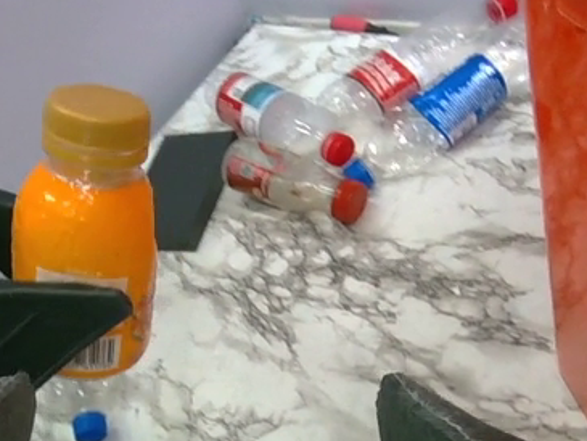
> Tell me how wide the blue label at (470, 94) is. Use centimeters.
Around 5.2 cm, I'd say.
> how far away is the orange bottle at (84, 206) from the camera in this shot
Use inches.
The orange bottle at (84, 206) sits about 9.3 in away.
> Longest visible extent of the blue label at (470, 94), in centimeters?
Probably 7.6 cm.
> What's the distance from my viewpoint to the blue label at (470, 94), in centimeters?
Maybe 59.2 cm.
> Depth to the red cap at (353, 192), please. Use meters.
Roughly 0.589 m from the viewpoint.
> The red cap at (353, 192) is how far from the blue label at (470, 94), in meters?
0.147 m
